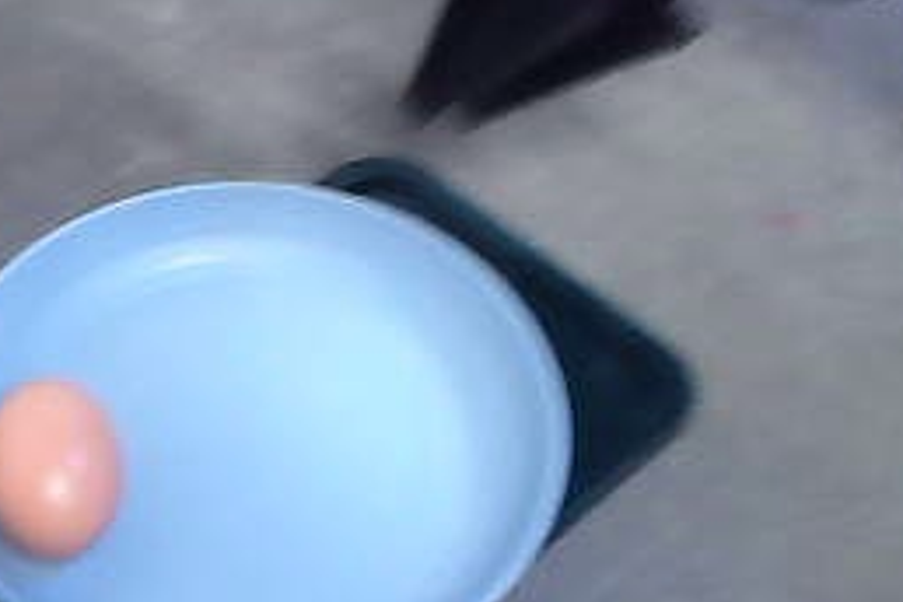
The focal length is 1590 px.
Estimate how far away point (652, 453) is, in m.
0.54
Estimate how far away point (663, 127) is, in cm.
66.1
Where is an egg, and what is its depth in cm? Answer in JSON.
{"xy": [54, 481], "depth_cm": 47.8}
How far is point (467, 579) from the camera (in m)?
0.49
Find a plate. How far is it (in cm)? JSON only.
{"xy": [334, 393], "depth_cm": 55.3}
